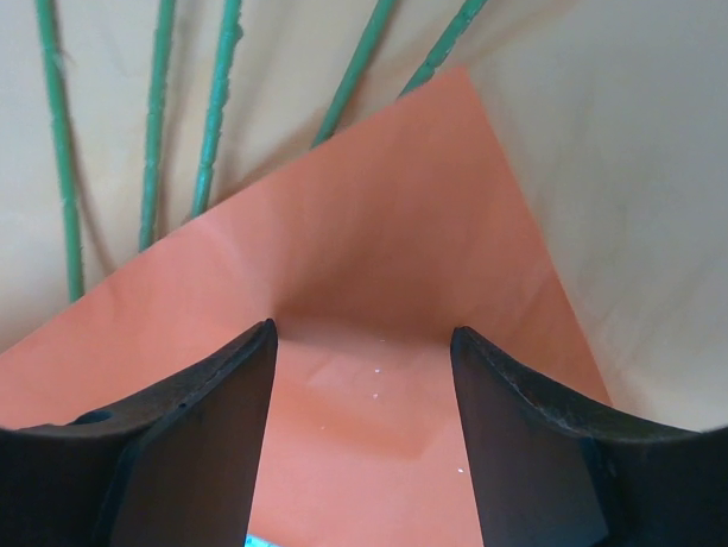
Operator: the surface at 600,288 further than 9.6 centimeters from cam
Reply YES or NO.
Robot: YES
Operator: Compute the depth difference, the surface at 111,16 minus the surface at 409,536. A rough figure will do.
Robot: -3 centimeters
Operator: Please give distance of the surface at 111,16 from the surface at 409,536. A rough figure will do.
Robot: 22 centimeters
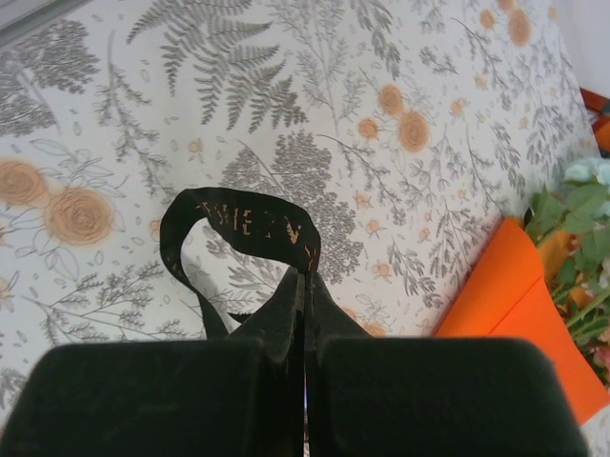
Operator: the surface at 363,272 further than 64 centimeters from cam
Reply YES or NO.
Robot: NO
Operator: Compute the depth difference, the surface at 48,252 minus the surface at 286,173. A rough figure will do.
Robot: -7 centimeters
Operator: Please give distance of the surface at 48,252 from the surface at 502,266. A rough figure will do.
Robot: 42 centimeters
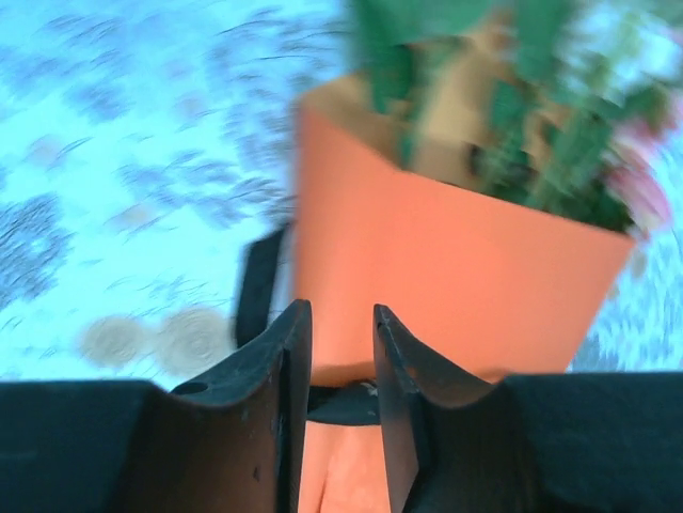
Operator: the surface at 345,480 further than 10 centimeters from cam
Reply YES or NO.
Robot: YES
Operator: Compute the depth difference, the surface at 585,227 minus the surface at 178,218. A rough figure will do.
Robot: 10 centimeters
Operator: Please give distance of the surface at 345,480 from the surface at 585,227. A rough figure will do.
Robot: 26 centimeters
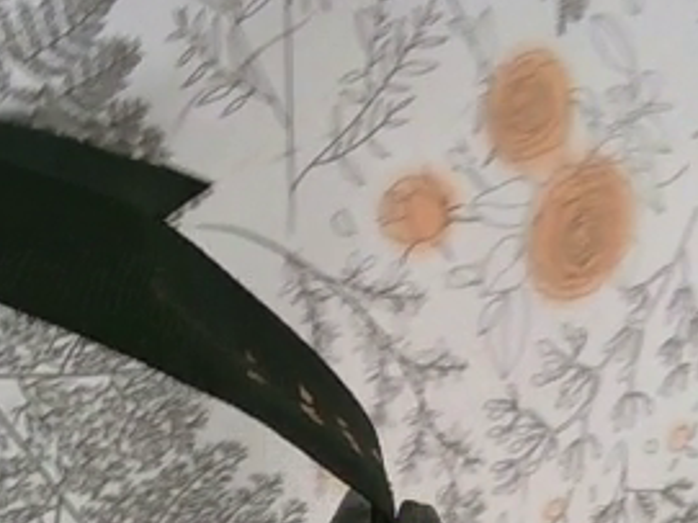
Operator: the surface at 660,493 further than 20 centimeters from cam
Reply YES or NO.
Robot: YES
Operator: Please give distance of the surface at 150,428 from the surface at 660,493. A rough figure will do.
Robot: 19 centimeters
